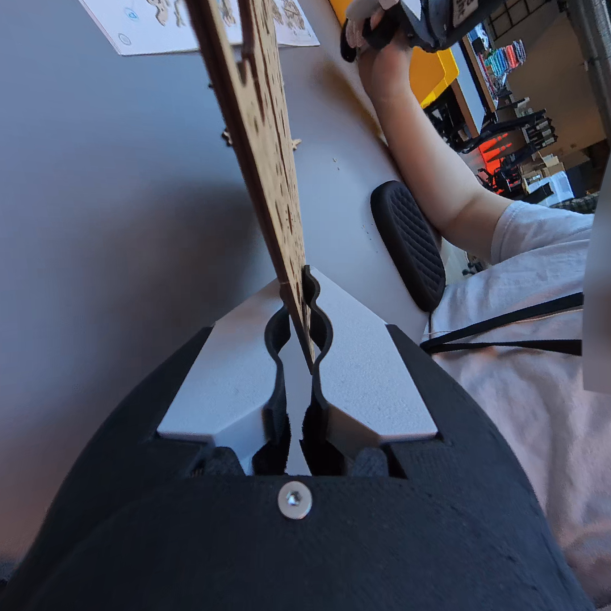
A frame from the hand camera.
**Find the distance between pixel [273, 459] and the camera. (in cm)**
The depth is 17.9 cm.

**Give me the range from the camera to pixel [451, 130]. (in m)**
Roughly 2.691 m.

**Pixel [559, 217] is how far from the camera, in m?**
About 0.405 m from the camera.

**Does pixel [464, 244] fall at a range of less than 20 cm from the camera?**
no

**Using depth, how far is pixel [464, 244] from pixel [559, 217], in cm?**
~13.2 cm

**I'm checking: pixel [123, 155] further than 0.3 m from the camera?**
no

